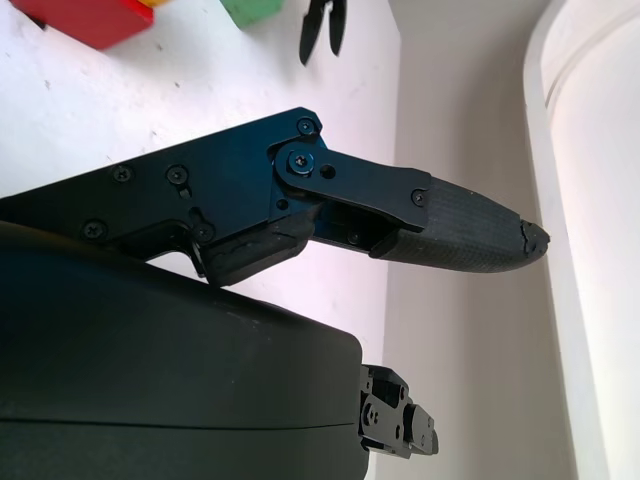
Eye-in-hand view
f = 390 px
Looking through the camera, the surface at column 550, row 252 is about 61.8 cm away.
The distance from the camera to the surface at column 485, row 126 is 94.5 cm.
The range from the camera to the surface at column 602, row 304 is 71.3 cm.
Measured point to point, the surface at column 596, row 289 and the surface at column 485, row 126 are 44.4 cm apart.
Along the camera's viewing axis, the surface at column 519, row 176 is 86.0 cm out.
